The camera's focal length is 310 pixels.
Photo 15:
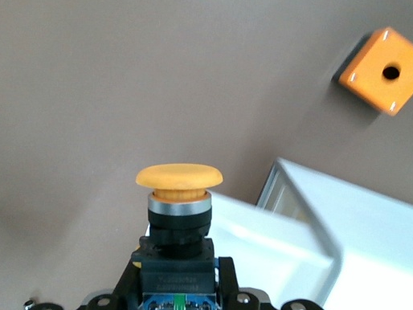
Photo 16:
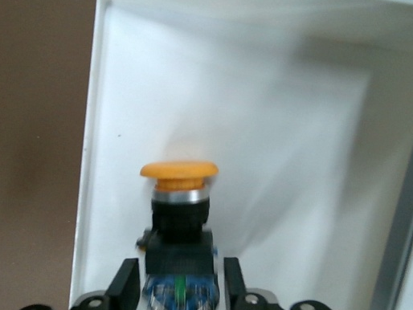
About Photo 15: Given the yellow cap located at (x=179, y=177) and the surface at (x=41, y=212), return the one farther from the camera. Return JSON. {"estimate": "surface at (x=41, y=212)"}
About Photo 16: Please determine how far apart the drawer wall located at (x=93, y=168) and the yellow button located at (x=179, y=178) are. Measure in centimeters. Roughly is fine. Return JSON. {"estimate_cm": 6}
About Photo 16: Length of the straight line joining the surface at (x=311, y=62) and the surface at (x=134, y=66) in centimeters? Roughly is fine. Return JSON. {"estimate_cm": 9}
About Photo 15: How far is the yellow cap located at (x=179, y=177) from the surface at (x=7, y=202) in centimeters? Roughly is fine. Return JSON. {"estimate_cm": 52}
